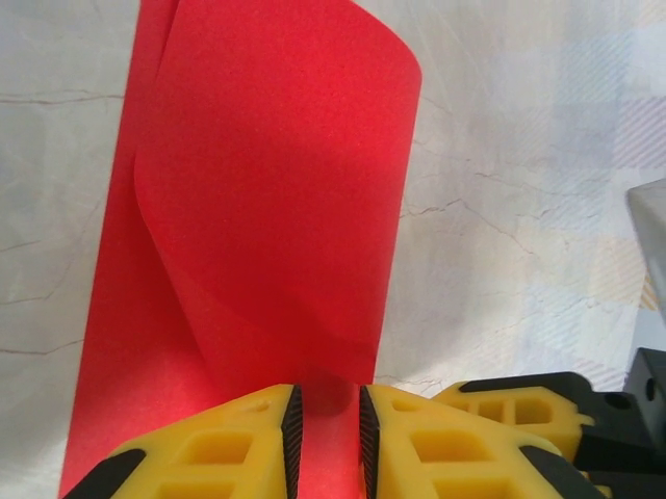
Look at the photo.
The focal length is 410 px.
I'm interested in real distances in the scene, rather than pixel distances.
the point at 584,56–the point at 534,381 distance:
21.7 cm
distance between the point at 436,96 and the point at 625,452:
12.8 cm
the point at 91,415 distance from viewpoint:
9.3 cm
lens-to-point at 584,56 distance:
24.5 cm
